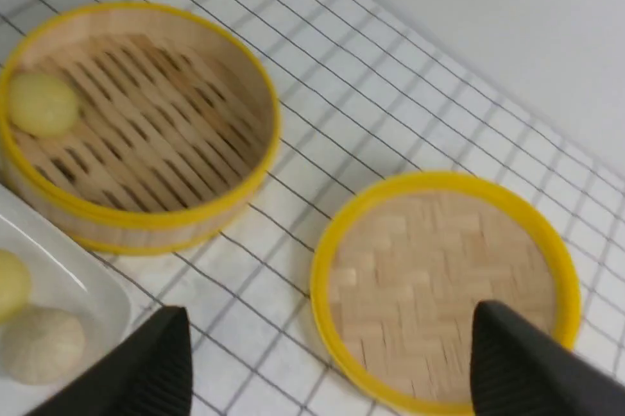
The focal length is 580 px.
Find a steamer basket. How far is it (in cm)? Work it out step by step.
Pixel: (141, 183)
Edge pixels: (23, 39), (244, 206)
Apparent size = √((244 − 23)² + (206 − 39)²) = 277 px
Real size ≈ 22.0 cm
Distance from the camera = focal length × real size / apparent size = 580 × 22.0 / 277 = 46.1 cm
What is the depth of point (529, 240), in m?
0.52
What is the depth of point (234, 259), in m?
0.50
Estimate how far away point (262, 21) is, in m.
0.66
